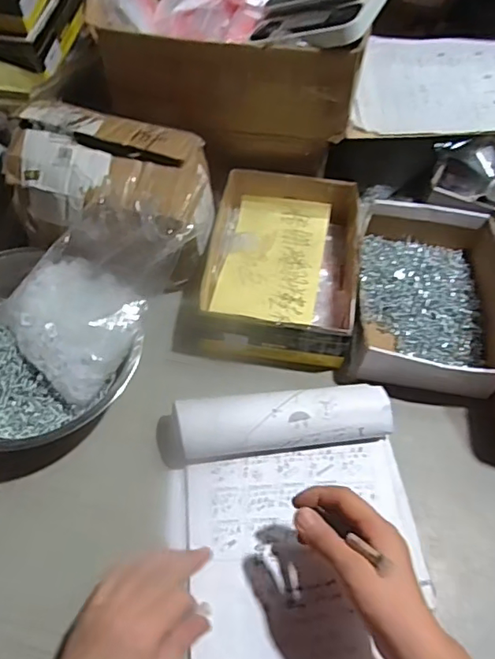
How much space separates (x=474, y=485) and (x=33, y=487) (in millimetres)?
459

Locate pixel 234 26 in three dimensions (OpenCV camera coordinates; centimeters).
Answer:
(-1.7, -38.2, 68.7)

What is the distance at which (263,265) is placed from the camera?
0.701m

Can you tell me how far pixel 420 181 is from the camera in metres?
0.815

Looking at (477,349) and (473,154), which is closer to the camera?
(477,349)

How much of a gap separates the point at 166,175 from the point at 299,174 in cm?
22.2

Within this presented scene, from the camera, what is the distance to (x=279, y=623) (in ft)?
1.630

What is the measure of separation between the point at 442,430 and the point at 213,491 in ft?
0.874

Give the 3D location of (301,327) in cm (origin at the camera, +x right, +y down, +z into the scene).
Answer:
(5.9, -0.3, 61.0)

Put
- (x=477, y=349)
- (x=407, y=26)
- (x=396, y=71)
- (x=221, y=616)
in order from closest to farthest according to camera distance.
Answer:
(x=221, y=616), (x=477, y=349), (x=396, y=71), (x=407, y=26)

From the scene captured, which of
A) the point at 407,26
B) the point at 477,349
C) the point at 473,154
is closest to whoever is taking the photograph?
the point at 477,349

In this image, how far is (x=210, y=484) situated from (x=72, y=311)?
23.1cm

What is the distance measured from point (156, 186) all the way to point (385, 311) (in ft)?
1.046

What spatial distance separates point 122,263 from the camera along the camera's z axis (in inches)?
24.00

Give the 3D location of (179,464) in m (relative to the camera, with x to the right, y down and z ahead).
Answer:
(-0.072, 0.141, 0.575)

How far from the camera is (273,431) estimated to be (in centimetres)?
55.3

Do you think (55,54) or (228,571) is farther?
(55,54)

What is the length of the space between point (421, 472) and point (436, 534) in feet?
0.211

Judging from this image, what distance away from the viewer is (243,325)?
0.614 metres

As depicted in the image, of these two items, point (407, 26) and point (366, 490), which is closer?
point (366, 490)

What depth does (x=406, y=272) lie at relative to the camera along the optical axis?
0.719 meters

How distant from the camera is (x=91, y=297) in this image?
1.949 ft

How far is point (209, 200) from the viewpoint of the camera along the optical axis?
0.675 meters
